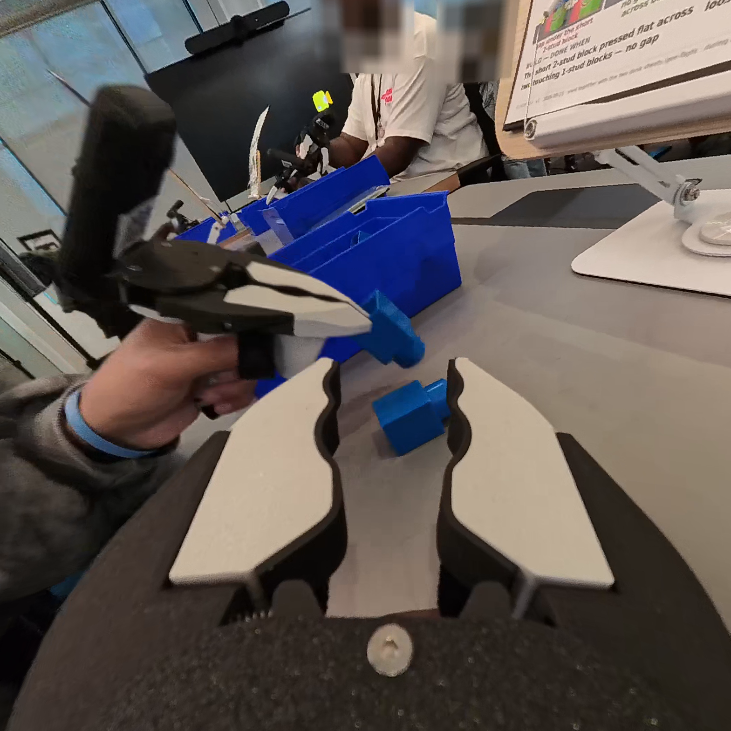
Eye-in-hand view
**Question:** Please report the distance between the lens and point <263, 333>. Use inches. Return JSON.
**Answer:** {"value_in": 9.5}

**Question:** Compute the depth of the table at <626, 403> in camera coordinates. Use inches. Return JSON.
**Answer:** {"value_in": 8.3}

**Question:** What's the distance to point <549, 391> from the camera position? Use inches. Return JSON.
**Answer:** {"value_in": 9.7}

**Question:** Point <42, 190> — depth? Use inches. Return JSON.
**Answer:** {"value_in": 170.0}

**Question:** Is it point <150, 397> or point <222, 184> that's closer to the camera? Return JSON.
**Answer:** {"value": "point <150, 397>"}

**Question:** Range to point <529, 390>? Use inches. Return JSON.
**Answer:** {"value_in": 10.1}

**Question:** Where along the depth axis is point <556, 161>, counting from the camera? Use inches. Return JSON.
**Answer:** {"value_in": 101.2}

